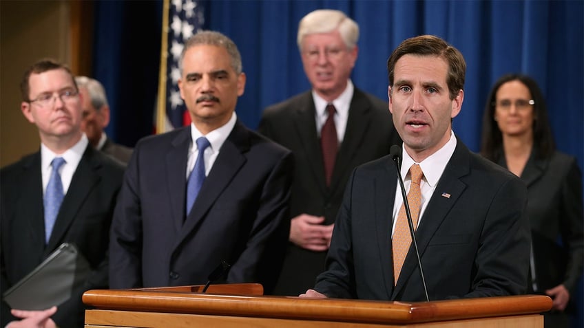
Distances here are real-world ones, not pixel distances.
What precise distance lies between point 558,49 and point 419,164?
291 centimetres

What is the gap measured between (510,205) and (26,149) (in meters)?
4.36

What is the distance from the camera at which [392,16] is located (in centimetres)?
551

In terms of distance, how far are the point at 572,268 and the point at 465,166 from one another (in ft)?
6.99

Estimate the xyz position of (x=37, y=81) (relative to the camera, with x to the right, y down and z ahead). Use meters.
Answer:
(-1.21, -0.39, 4.12)

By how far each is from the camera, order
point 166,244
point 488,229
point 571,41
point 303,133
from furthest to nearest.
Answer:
point 571,41 > point 303,133 > point 166,244 > point 488,229

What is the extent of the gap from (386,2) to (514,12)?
82 centimetres

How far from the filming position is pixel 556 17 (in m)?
5.14

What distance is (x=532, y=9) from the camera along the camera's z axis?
5086 millimetres

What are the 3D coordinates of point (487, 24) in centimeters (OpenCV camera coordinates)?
(120, -86, 530)

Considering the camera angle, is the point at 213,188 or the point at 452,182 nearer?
the point at 452,182

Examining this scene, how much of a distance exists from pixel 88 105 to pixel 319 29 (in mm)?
1616

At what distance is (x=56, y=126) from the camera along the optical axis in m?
4.00

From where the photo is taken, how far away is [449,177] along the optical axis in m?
2.52

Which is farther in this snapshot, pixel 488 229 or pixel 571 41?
pixel 571 41

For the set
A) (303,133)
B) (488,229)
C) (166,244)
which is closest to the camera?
(488,229)

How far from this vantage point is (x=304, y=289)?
4.12m

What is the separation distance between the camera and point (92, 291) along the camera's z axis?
2.16 meters

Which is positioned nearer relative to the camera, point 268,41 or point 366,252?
point 366,252

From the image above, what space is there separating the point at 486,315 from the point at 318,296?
1.87ft

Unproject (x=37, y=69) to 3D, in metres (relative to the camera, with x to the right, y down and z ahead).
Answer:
(-1.22, -0.46, 4.15)

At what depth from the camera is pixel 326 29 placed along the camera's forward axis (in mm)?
4359

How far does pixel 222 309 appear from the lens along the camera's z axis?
196cm
